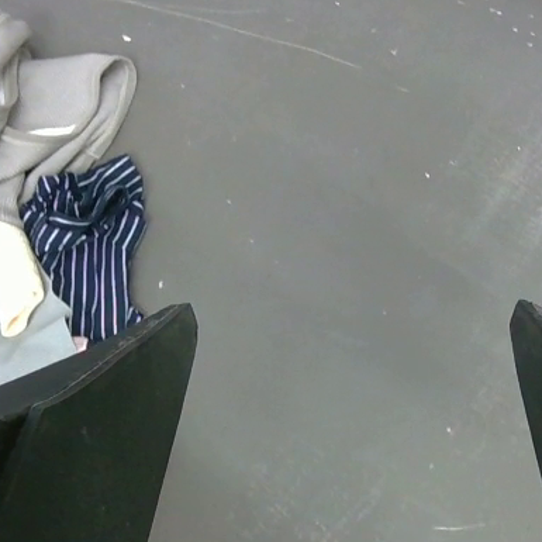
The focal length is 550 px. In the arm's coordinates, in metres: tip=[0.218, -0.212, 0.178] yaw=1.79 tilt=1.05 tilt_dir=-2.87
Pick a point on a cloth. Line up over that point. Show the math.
Cloth: pixel (83, 218)
Where the gripper would land: (386, 333)
Error right in the image ≈ -0.161 m
Error up in the image ≈ 0.063 m
Image right, in the arm's axes = (cos(yaw), sin(yaw)) = (cos(1.79), sin(1.79)) = (-0.217, 0.976)
Image up, in the arm's axes = (-sin(yaw), cos(yaw)) = (-0.976, -0.217)
Move = error right * image right + error up * image up = -0.161 * (-0.217, 0.976) + 0.063 * (-0.976, -0.217) = (-0.027, -0.171) m
New position = tip + move = (0.218, -0.212) + (-0.027, -0.171) = (0.191, -0.383) m
Distance to move = sqrt((-0.027)^2 + (-0.171)^2) = 0.173 m
Already lined up (within 0.02 m)? 0.173 >= 0.02, so no
